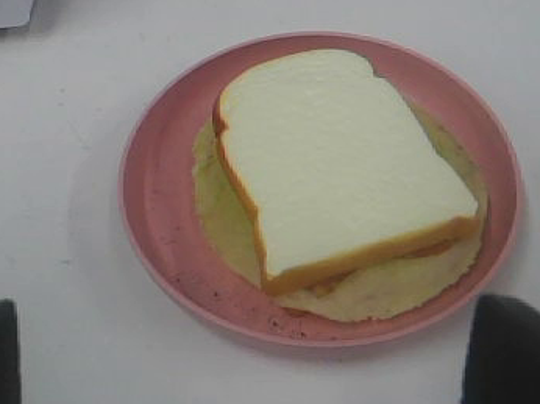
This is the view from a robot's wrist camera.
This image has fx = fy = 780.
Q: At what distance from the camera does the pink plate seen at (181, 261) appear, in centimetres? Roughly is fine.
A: ~41 centimetres
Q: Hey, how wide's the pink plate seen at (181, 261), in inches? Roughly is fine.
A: ~8 inches
